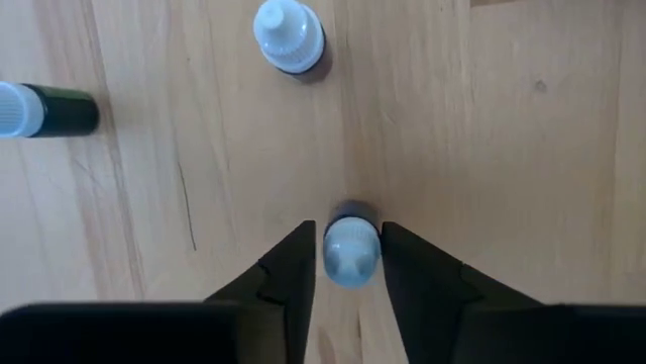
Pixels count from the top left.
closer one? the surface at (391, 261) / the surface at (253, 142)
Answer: the surface at (391, 261)
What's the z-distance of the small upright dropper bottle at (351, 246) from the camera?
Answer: 4 in
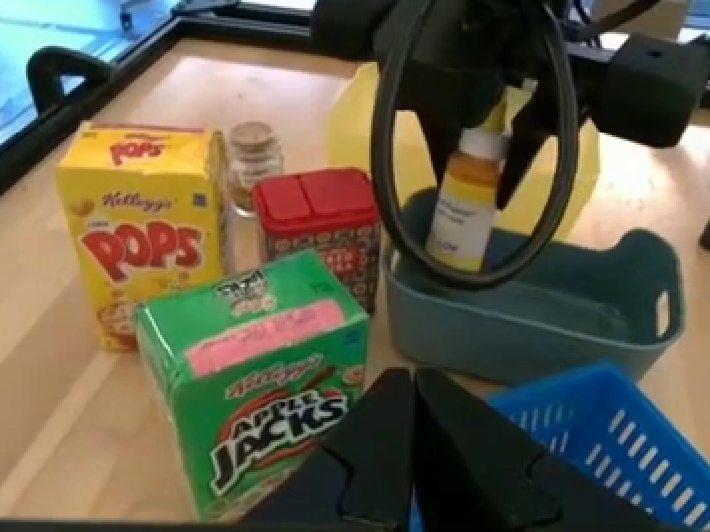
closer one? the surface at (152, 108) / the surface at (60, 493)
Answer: the surface at (60, 493)
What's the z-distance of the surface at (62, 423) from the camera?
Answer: 13 in
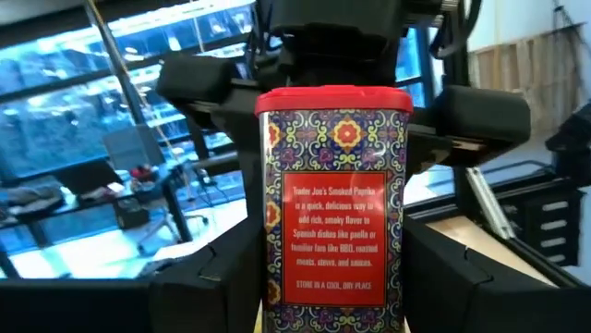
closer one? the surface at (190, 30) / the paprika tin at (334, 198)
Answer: the paprika tin at (334, 198)
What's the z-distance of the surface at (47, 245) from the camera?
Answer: 133 in
